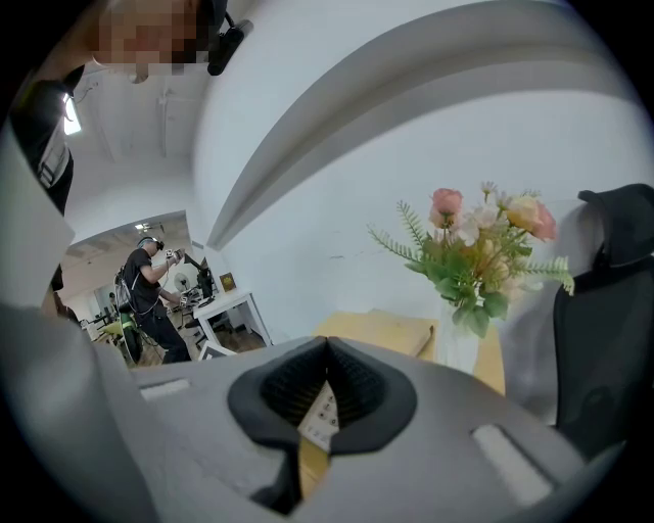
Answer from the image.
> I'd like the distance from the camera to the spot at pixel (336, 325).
about 605 mm
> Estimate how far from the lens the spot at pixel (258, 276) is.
about 1285 mm
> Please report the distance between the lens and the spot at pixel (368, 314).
about 536 mm
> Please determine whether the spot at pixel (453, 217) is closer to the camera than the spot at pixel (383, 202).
yes
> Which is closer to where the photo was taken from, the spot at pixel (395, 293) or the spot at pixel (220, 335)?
the spot at pixel (395, 293)
